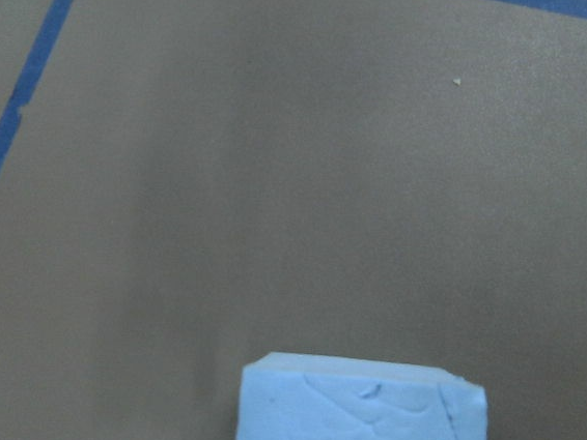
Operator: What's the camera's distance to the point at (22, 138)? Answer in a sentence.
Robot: The depth is 21.0 cm.
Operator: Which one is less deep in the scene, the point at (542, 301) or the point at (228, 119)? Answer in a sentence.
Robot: The point at (542, 301) is closer to the camera.
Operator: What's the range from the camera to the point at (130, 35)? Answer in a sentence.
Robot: Its depth is about 21.5 cm.
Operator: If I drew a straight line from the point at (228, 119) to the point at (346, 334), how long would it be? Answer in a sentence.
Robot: It's about 10.0 cm.
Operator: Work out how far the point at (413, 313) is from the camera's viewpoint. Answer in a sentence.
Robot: Its depth is about 17.9 cm.
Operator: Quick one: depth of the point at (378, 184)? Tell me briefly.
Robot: Depth: 19.0 cm.
